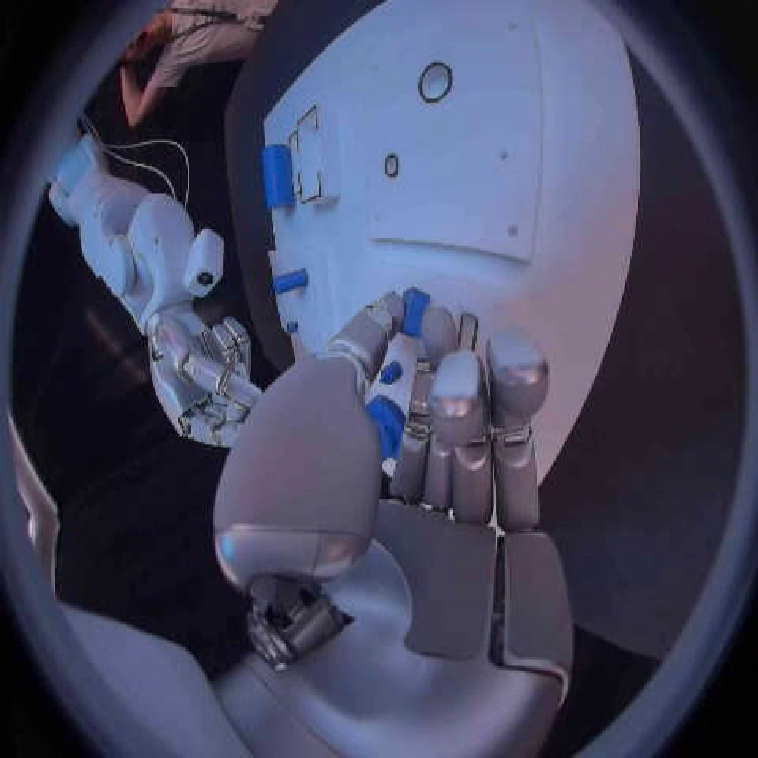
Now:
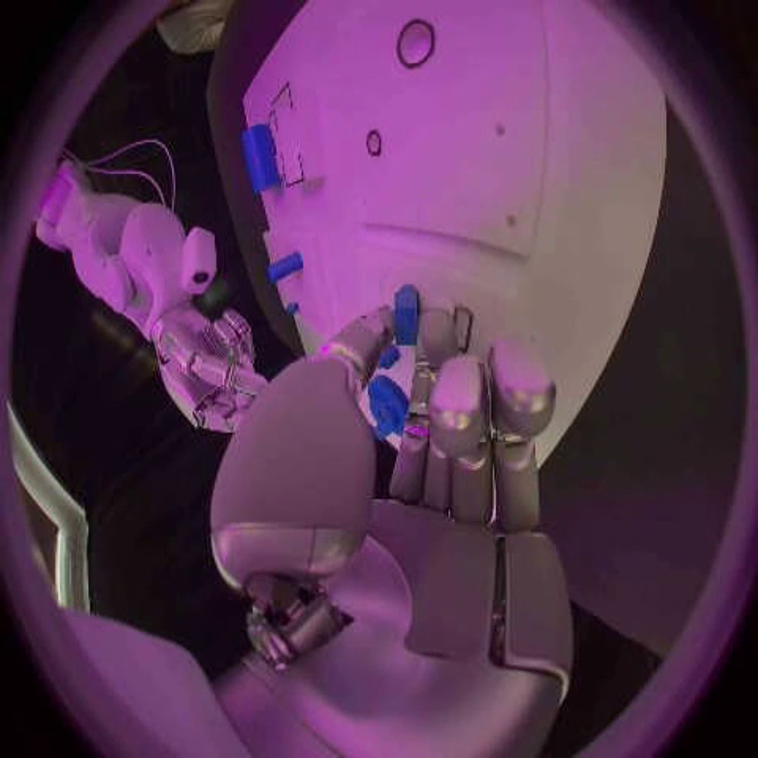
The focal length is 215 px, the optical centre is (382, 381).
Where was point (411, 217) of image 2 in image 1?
[421, 231]
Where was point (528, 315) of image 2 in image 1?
[527, 317]
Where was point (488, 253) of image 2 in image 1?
[491, 263]
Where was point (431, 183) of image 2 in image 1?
[442, 201]
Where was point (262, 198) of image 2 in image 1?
[272, 216]
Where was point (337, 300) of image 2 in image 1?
[339, 317]
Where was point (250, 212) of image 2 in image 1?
[257, 230]
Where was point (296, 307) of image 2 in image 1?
[295, 325]
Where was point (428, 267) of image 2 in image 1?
[435, 279]
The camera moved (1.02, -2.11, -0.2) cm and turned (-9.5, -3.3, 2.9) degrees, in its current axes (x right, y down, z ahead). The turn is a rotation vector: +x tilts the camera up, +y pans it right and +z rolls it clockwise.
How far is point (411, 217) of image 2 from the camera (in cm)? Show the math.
Match in image 1: (421, 231)
Lens distortion: too large to triangulate
Depth by eye ≈ 10.6 cm
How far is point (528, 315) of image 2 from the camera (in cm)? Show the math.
Match in image 1: (527, 317)
Lens distortion: too large to triangulate
Depth by eye ≈ 9.0 cm
